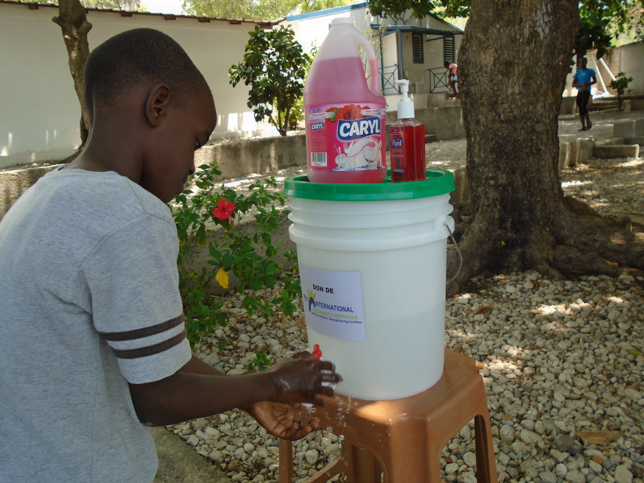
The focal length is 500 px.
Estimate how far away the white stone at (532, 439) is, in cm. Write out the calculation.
Edges: (520, 433), (544, 445)
Physical size ≈ 11.1 cm
Size in the image = sqrt((544 - 520)^2 + (445 - 433)^2) = 27 px
Depth = focal length * physical size / size in the image = 500 * 11.1 / 27 = 205.6 cm
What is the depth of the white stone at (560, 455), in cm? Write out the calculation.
Edges: (549, 452), (567, 457)
Physical size ≈ 7.2 cm
Size in the image = sqrt((567 - 549)^2 + (457 - 452)^2) = 19 px
Depth = focal length * physical size / size in the image = 500 * 7.2 / 19 = 189.5 cm
